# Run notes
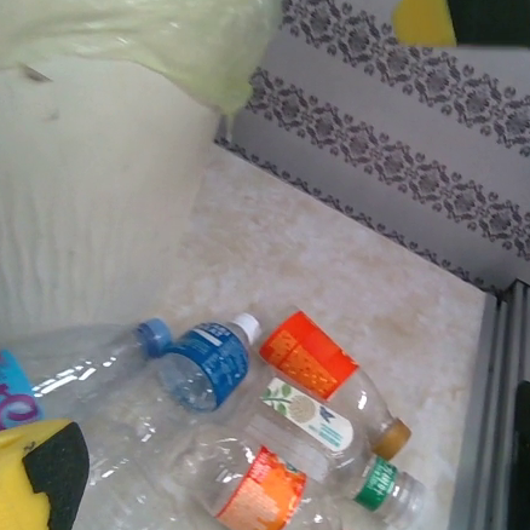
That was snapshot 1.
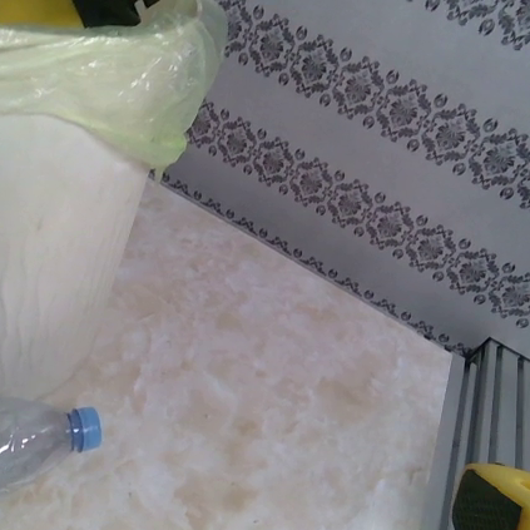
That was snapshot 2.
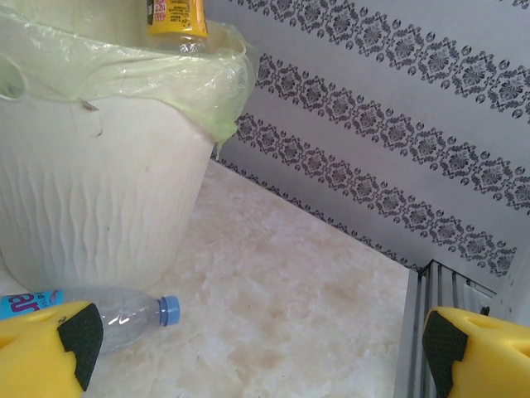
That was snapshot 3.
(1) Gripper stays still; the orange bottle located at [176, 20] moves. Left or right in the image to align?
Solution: right
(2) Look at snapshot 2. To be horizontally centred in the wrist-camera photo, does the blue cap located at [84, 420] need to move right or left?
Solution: right
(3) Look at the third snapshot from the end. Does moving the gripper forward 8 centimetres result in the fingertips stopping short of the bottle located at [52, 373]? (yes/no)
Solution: yes
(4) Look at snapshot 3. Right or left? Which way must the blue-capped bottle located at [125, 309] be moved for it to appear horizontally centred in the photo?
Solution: right
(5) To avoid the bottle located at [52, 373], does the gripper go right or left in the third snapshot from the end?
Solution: right
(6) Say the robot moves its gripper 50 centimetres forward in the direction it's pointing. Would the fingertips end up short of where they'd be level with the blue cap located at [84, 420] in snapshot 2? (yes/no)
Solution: no
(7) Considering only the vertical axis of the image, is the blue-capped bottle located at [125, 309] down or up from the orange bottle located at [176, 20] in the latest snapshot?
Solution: down
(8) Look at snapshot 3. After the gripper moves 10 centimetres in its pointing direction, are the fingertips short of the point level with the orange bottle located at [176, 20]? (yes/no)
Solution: yes
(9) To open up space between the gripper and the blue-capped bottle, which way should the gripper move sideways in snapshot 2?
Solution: right
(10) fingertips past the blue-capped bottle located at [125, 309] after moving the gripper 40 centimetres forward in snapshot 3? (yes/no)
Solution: yes
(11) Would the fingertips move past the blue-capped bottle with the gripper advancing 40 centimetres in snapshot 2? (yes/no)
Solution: yes
